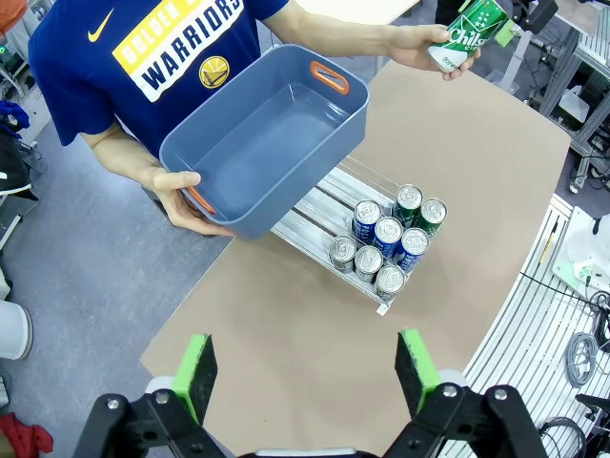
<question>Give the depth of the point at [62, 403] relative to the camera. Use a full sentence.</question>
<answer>Seen from the camera, the point at [62, 403] lies at a depth of 152 cm.</answer>
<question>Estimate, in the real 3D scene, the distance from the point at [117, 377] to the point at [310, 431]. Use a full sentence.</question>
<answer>The straight-line distance between the point at [117, 377] and the point at [310, 431] is 144 cm.</answer>
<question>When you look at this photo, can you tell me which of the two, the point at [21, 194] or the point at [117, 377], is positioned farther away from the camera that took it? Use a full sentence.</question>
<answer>Ranking the point at [21, 194] and the point at [117, 377] by depth, the farther comes out as the point at [21, 194].</answer>
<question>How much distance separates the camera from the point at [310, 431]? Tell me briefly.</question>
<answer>The depth of the point at [310, 431] is 64 cm.</answer>
